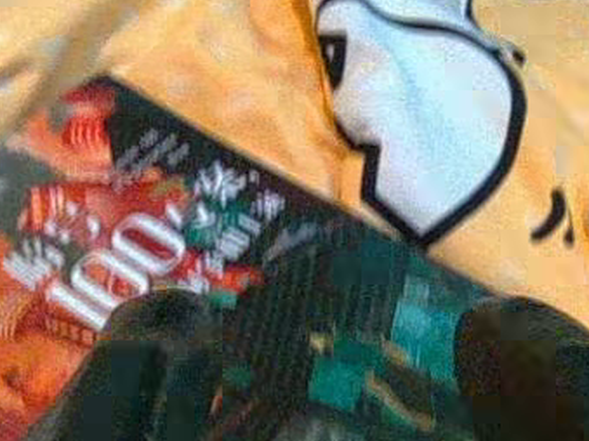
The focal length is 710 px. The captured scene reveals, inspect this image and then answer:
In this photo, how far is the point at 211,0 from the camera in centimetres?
31.2

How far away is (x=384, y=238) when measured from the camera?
0.239m

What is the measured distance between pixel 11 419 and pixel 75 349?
0.026 metres

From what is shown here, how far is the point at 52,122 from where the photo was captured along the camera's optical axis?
0.250m

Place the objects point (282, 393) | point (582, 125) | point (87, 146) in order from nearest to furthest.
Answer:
point (282, 393)
point (87, 146)
point (582, 125)

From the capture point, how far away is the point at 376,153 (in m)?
0.257

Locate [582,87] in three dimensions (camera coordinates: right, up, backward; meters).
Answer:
(0.127, 0.058, -0.315)

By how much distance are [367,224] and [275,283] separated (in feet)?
0.135

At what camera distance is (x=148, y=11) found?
0.980 feet

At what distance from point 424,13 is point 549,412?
266mm

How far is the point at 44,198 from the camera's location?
9.11 inches

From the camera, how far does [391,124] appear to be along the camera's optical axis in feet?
0.871

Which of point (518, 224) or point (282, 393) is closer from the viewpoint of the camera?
point (282, 393)

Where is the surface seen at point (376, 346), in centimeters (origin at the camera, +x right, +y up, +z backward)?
(2.5, -3.8, -21.2)

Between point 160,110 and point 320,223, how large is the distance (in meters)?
0.075

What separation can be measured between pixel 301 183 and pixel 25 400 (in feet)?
0.385

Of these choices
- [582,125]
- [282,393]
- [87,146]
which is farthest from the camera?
[582,125]

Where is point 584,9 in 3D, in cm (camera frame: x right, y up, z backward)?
(20.5, 14.8, -50.8)

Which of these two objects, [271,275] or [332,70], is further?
[332,70]

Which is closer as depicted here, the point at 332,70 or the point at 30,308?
the point at 30,308

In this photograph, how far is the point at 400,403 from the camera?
200 mm

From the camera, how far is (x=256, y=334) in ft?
0.689

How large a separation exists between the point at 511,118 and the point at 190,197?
0.129 metres
